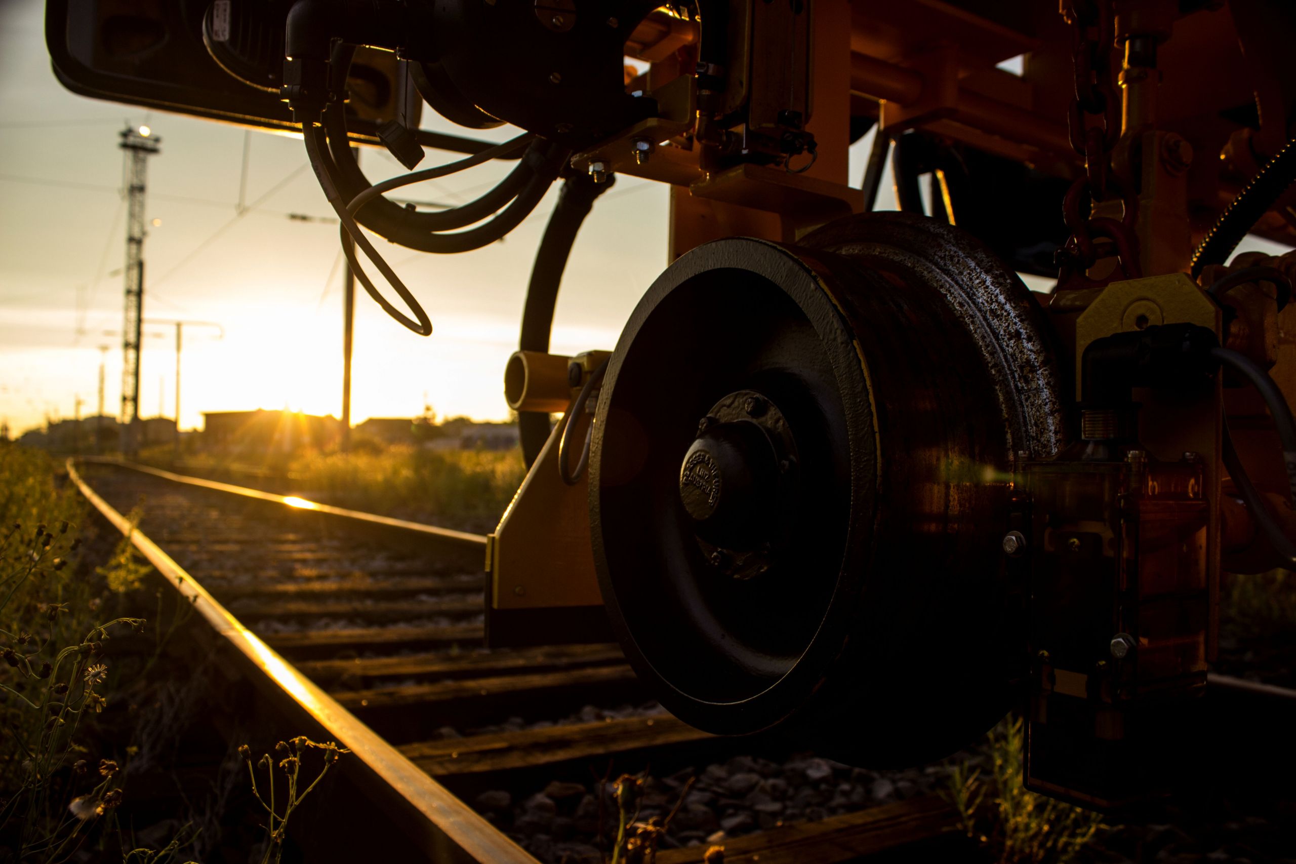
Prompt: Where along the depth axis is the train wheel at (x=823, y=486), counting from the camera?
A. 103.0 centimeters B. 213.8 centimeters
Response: A

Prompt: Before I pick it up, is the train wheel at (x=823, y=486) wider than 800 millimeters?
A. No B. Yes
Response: A

